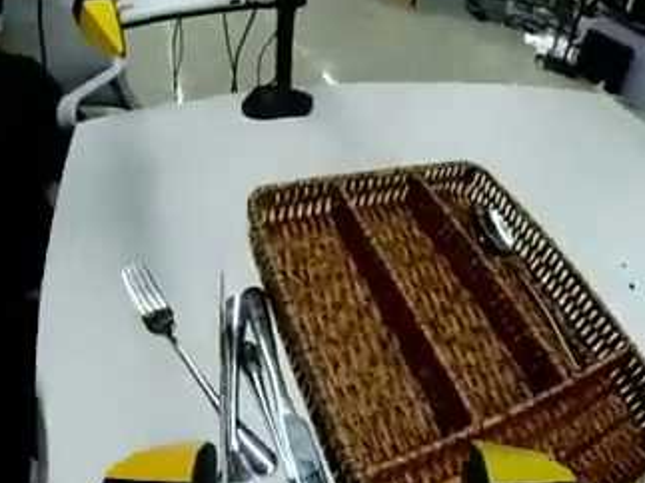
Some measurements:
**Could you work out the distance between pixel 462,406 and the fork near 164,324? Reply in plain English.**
The 3D distance between pixel 462,406 and the fork near 164,324 comes to 23.0 cm.

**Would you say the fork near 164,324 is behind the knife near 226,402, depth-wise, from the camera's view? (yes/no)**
Yes.

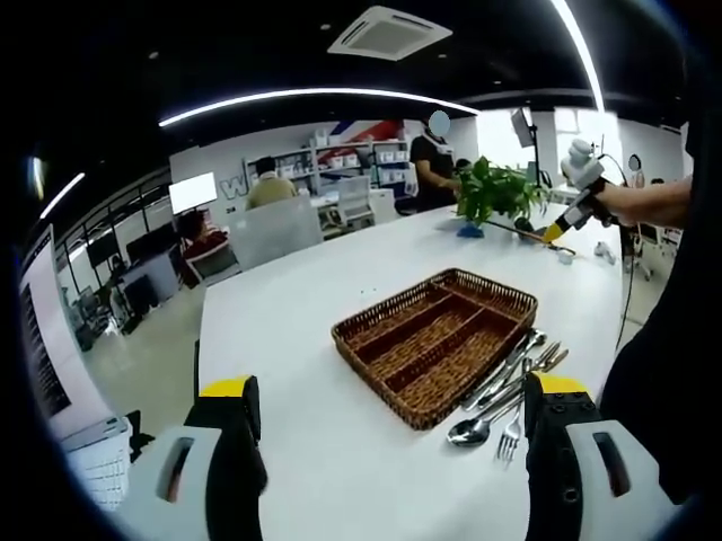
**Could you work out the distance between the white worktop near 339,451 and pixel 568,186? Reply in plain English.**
The 3D distance between the white worktop near 339,451 and pixel 568,186 comes to 483.2 cm.

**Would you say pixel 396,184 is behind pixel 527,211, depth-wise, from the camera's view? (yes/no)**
Yes.

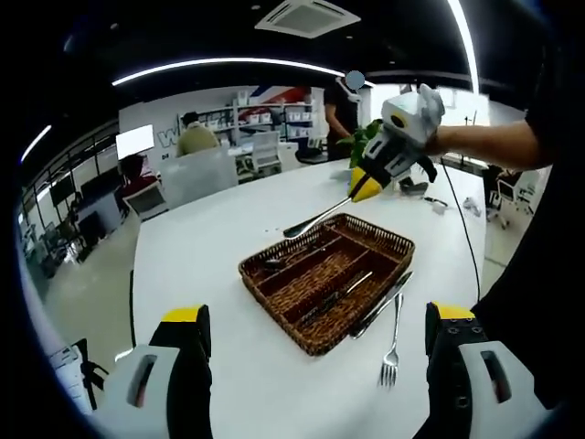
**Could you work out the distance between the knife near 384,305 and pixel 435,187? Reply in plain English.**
The 3D distance between the knife near 384,305 and pixel 435,187 comes to 92.2 cm.

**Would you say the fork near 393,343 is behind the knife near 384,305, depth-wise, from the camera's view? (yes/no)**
No.

